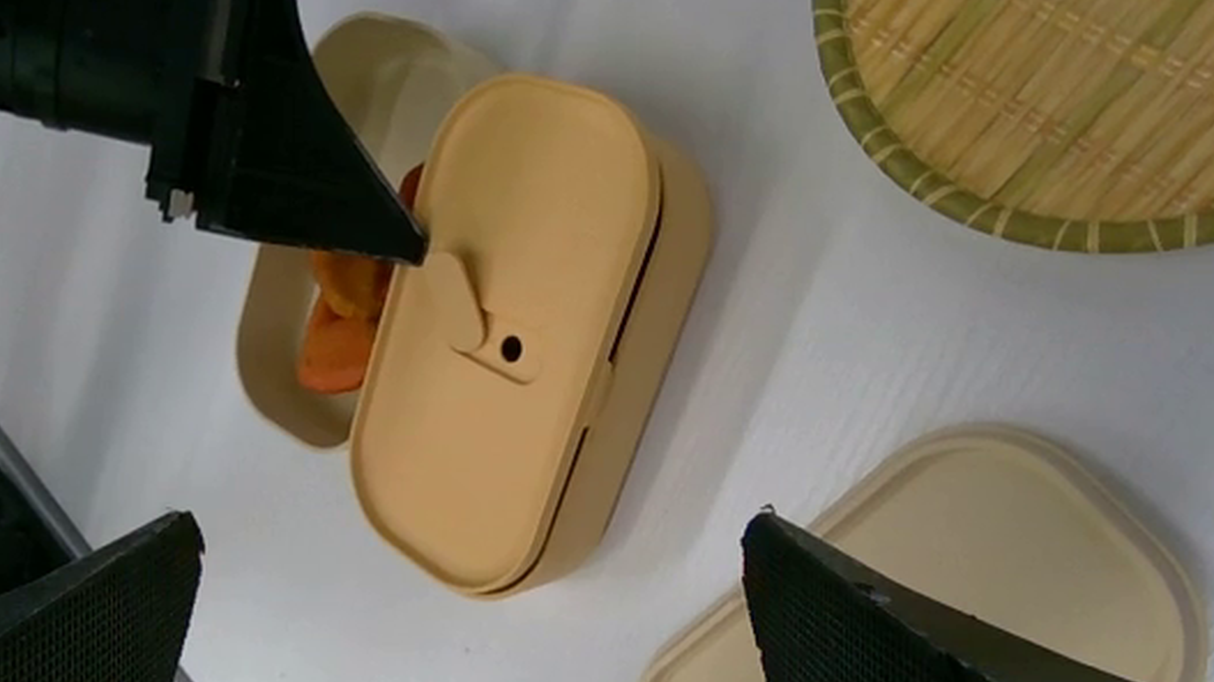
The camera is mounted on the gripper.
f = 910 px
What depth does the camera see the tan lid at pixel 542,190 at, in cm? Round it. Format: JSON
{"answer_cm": 32}
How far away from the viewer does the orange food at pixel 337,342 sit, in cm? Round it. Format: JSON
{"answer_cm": 42}
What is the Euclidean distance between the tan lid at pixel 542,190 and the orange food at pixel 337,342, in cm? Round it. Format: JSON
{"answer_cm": 14}
